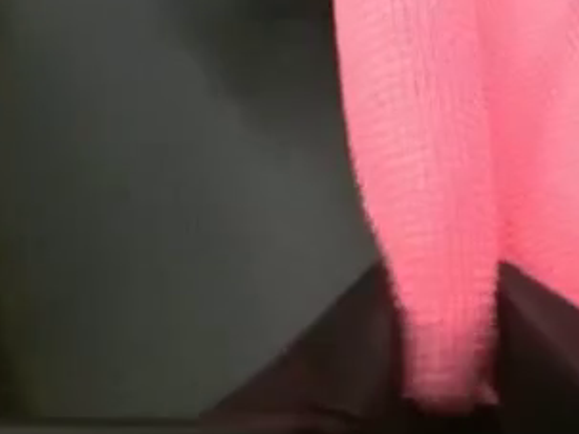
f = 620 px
Q: Point to a pink towel, then give the depth in cm.
A: (438, 304), 9 centimeters
Q: What's the 3D distance the surface at (64, 324) to the surface at (388, 18)? Report lengths in cm. Tell me briefly.
A: About 10 centimeters.
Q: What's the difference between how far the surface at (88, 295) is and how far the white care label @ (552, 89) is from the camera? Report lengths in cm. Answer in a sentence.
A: This image doesn't seem to have a white care label in it.
